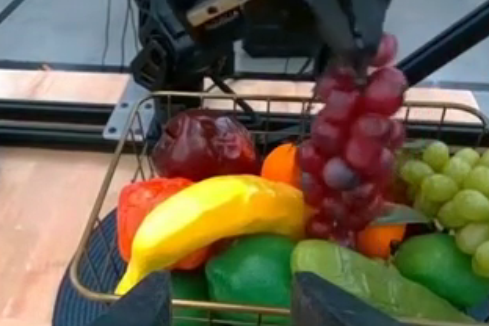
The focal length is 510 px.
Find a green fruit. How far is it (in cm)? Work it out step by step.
Position in the image: (430, 259)
Opposite edges: (410, 238), (474, 303)
Apparent size = √((474 - 410)² + (303 - 238)²) = 91 px
Actual size ≈ 5.5 cm
Distance from the camera = focal length × actual size / apparent size = 510 × 5.5 / 91 = 30.8 cm
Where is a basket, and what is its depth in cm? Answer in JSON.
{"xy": [276, 116], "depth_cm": 58.9}
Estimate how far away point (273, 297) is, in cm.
29.6
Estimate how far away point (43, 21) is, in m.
2.995
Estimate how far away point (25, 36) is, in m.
2.844
